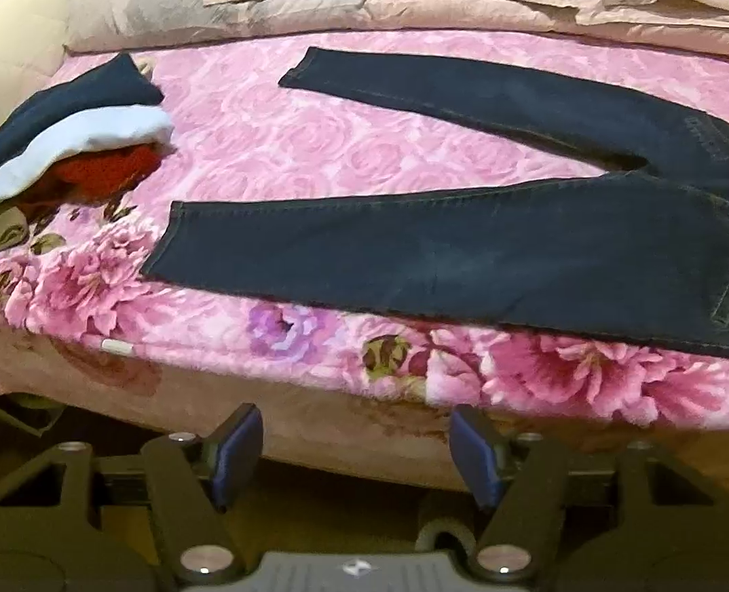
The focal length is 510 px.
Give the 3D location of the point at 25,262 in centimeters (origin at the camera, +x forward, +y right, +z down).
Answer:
(68.2, -54.6, -5.4)

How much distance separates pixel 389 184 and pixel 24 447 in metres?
1.166

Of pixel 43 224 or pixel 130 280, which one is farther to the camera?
pixel 43 224

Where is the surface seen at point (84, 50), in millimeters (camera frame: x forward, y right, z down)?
(1088, -750, -659)

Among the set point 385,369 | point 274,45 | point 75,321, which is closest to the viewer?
point 385,369

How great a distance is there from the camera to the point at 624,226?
54.4 cm

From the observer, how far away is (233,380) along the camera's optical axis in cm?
54.9

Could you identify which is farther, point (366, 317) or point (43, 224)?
point (43, 224)

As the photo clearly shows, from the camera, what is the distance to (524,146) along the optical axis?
2.205 ft

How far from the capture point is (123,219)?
701 mm

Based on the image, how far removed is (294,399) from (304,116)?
468 millimetres

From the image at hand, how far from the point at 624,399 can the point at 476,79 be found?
56.7 centimetres

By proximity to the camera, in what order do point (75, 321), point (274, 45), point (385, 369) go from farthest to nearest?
1. point (274, 45)
2. point (75, 321)
3. point (385, 369)

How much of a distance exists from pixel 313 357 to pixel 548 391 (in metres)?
0.243

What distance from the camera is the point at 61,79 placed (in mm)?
1047

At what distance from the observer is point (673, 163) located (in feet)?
1.927

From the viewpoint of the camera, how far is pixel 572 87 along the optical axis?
28.43 inches

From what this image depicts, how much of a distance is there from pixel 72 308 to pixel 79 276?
57mm

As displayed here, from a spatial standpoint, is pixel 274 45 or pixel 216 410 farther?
pixel 274 45

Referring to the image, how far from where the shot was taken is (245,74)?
35.15 inches

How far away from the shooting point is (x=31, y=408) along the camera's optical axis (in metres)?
1.013

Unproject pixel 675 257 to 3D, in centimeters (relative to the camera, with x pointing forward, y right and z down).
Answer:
(51.0, 36.3, -4.4)

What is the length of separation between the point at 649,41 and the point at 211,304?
0.921 meters
